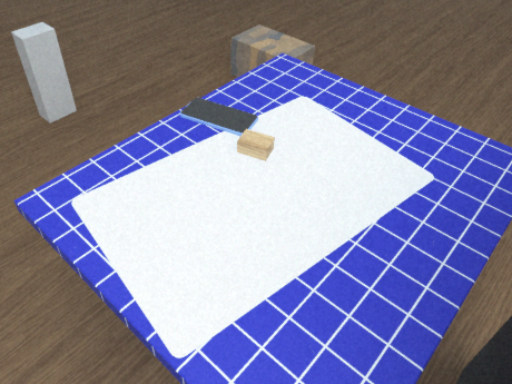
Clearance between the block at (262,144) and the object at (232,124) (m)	0.01 m
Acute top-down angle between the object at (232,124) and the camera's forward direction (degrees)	69°
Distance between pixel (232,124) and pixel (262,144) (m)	0.10 m
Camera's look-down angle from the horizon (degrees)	45°
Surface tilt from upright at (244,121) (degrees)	89°
